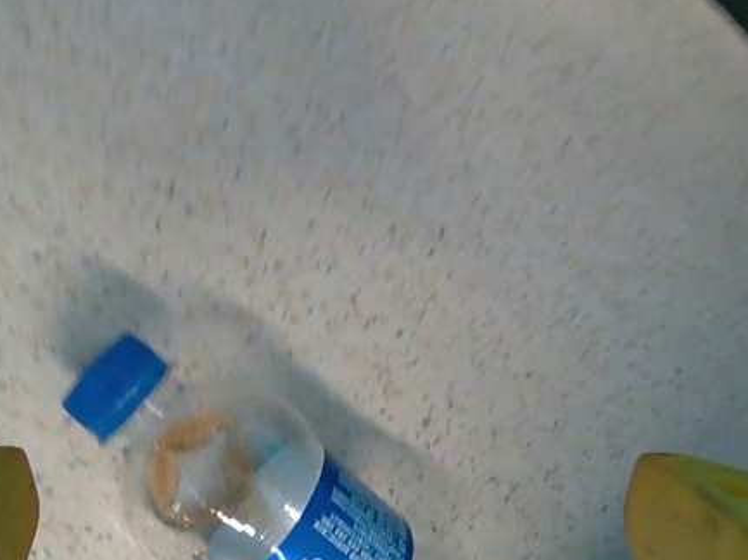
<question>Tracing a straight line with your finger from the blue-capped bottle at column 237, row 500 toward the blue cap at column 121, row 379, do you move left or right?</question>
<answer>left</answer>
<question>If a marble started at the blue-capped bottle at column 237, row 500 and rolled straight toward the right edge of the photo, would it cross the photo's centre line?</question>
<answer>yes</answer>
<question>When the blue cap at column 121, row 379 is dragged toward the photo's centre, which side of it trails, right or left?</question>
<answer>left</answer>
